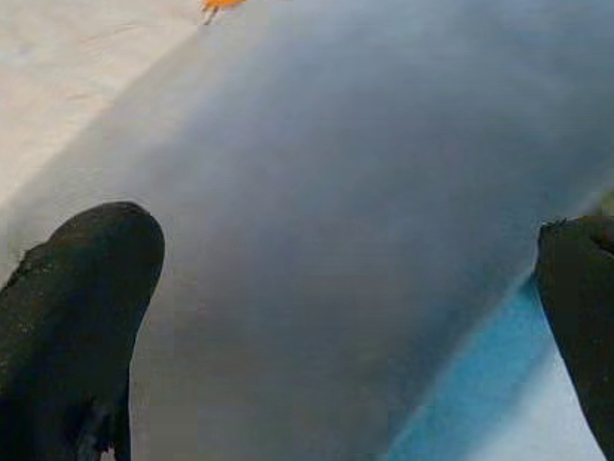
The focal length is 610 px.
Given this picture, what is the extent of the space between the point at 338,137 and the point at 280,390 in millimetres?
93

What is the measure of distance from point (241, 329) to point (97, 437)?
12.8 centimetres

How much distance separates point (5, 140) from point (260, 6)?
1.274 feet

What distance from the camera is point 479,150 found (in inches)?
9.41

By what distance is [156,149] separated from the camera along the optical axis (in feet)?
0.774

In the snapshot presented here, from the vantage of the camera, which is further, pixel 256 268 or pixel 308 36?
pixel 308 36

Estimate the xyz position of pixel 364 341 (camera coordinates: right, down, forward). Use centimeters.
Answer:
(2.1, 3.9, 22.1)

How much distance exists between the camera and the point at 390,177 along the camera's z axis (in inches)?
8.95

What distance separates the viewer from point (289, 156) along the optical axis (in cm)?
22.5

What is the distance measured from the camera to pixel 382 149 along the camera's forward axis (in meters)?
0.230

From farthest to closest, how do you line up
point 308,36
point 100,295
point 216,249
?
1. point 308,36
2. point 216,249
3. point 100,295

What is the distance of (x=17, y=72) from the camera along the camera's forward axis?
66.8cm

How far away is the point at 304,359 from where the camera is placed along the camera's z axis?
21.3cm

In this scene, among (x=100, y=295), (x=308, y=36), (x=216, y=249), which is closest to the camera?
(x=100, y=295)

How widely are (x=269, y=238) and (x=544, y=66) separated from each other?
0.142 m

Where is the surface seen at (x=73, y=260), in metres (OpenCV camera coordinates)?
(-0.030, 0.004, 0.078)

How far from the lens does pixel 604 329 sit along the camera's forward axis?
84mm

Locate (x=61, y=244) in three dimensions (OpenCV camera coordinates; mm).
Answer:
(-34, 2, 83)

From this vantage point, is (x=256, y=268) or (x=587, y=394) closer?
(x=587, y=394)

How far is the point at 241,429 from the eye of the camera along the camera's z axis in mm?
208

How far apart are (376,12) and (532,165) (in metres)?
0.092

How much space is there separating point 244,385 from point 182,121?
4.18 inches
